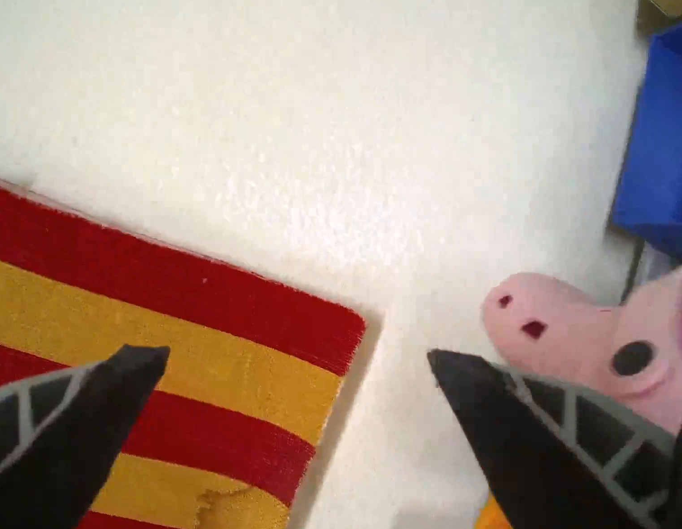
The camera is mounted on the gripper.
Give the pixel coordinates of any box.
column 658, row 151
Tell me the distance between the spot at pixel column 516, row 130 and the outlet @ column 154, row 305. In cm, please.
I can't see the outlet here.
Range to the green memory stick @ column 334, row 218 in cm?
This photo doesn't show any green memory stick.
